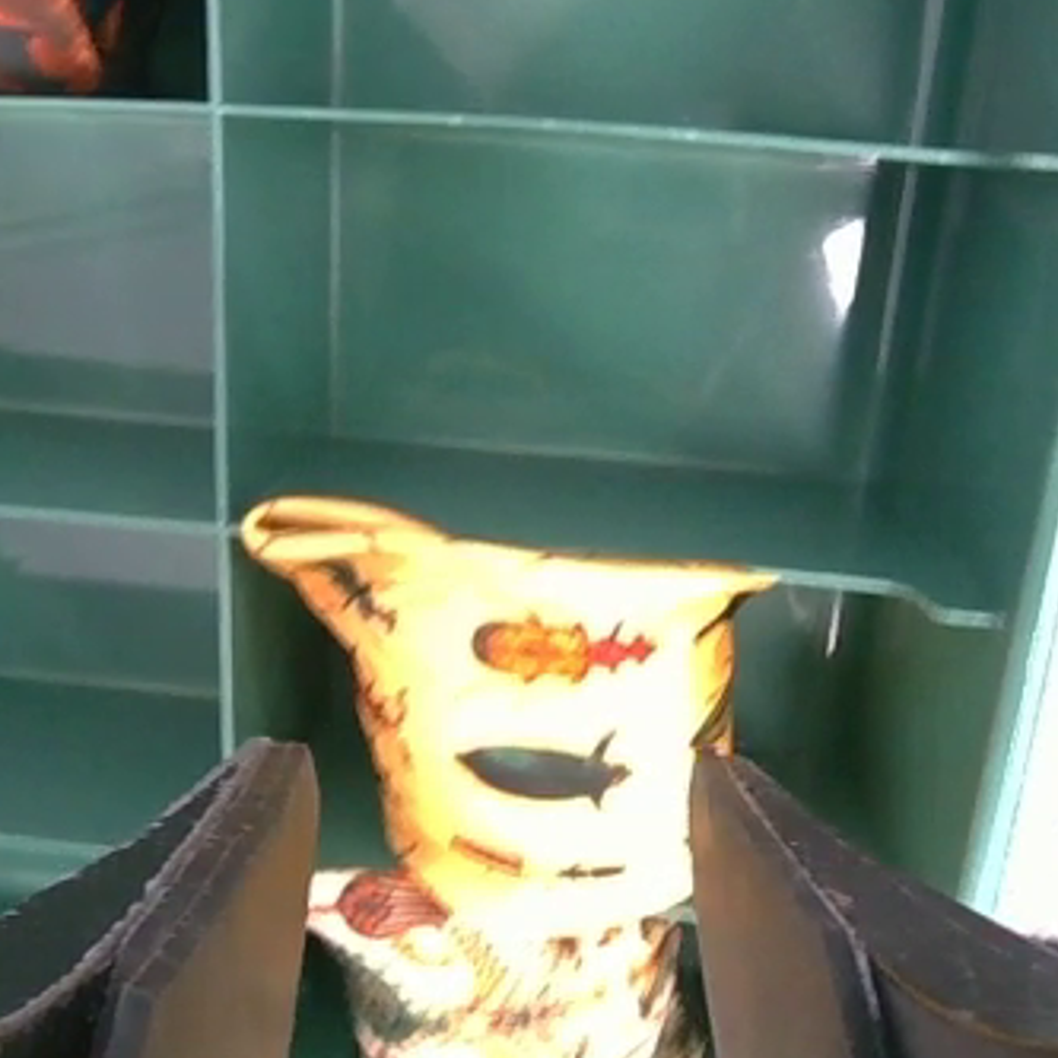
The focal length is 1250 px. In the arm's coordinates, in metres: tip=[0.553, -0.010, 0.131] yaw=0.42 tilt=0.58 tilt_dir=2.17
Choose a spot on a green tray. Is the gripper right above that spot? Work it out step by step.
Green tray: pixel (627, 198)
Spot straight below the gripper: (528, 676)
Offset right in the image ~ 0.010 m
Offset up in the image ~ 0.068 m
Image right, in the arm's axes = (cos(yaw), sin(yaw)) = (cos(0.42), sin(0.42)) = (0.913, 0.408)
Image up, in the arm's axes = (-sin(yaw), cos(yaw)) = (-0.408, 0.913)
Move = offset right * image right + offset up * image up = 0.010 * (0.913, 0.408) + 0.068 * (-0.408, 0.913) = (-0.019, 0.066) m
New position = tip + move = (0.553, -0.010) + (-0.019, 0.066) = (0.534, 0.056) m
Length of the move = sqrt((-0.019)**2 + 0.066**2) = 0.069 m
Lined up (within 0.02 m)? 0.069 >= 0.02, so no
